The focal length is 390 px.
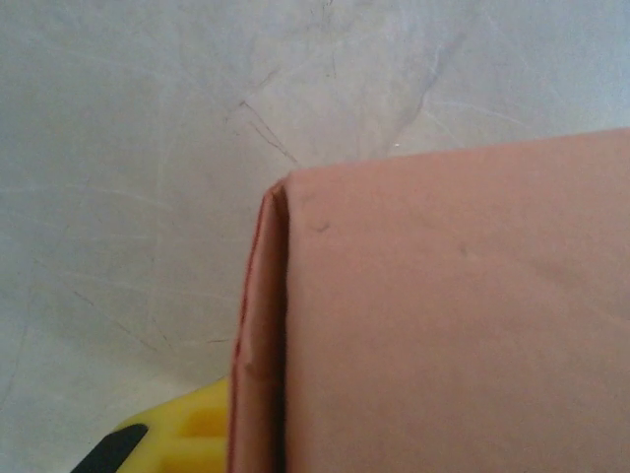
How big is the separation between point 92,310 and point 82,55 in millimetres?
48

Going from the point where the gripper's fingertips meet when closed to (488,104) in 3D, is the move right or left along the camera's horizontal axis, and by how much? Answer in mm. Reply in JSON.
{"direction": "right", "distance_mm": 60}

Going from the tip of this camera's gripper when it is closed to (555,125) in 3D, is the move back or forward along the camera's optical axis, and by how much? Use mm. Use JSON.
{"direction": "forward", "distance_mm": 62}

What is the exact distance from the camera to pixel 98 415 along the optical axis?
8.3 centimetres

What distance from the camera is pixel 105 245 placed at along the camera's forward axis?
0.077m

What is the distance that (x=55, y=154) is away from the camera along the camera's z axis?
69mm

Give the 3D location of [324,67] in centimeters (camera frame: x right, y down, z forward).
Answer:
(0.4, -4.1, 9.4)

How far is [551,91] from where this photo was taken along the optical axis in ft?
0.483

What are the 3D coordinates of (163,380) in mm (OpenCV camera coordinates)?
(-34, 33, 90)

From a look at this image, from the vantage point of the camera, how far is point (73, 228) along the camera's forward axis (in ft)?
0.240

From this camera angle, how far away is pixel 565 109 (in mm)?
155

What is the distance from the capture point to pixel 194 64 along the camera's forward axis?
0.256 ft

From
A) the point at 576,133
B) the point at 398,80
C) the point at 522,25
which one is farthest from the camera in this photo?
the point at 576,133

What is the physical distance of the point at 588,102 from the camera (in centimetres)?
16.4

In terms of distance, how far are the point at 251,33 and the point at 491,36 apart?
0.084 m

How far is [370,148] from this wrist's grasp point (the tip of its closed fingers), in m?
0.063

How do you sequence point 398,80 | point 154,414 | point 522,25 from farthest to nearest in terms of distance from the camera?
point 522,25 > point 398,80 > point 154,414

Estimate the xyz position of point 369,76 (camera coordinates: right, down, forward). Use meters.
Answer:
(0.016, -0.042, 0.101)

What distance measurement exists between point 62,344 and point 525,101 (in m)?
0.160

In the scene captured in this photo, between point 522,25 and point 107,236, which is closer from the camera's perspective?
point 107,236

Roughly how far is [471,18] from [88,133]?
0.111 metres

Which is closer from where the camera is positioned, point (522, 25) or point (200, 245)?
point (200, 245)

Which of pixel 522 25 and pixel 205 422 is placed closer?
pixel 205 422

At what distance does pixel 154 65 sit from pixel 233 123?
1.9 centimetres

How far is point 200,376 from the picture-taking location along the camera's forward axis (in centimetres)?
9.4

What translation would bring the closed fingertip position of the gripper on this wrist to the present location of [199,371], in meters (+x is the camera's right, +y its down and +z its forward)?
(-0.028, -0.002, 0.001)
